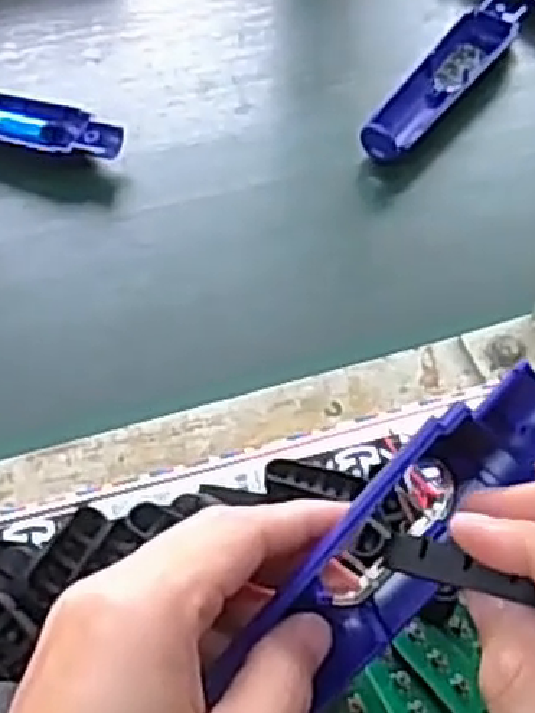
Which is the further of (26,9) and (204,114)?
(26,9)

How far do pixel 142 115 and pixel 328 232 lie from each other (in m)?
0.149

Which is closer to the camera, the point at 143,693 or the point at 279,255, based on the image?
the point at 143,693

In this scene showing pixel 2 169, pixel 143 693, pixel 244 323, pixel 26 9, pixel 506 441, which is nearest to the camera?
pixel 143 693

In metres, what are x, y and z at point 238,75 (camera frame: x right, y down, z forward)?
(-0.018, -0.185, 0.687)

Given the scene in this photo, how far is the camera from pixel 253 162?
637mm

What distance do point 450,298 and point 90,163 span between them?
0.760 feet

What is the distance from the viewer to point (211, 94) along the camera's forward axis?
0.674 m

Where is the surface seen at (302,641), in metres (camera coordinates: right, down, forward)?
(0.010, 0.079, 0.296)

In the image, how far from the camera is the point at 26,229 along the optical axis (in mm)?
604

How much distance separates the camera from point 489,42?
68.8 centimetres

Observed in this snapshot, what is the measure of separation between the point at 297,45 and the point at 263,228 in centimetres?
17.4

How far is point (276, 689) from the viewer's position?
277mm

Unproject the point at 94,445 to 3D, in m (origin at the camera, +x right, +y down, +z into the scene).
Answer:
(-0.080, 0.042, 0.503)

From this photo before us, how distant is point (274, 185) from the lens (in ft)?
2.052

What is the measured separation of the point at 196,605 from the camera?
268 mm

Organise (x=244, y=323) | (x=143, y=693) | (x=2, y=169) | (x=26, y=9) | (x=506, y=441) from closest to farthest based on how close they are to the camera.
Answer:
(x=143, y=693) → (x=506, y=441) → (x=244, y=323) → (x=2, y=169) → (x=26, y=9)

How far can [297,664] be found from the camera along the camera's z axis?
0.287 metres

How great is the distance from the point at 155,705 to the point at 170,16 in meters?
0.575

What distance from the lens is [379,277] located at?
58.7 cm

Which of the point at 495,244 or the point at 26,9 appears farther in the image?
the point at 26,9

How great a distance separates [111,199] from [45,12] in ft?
0.641

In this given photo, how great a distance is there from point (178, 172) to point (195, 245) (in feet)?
0.202
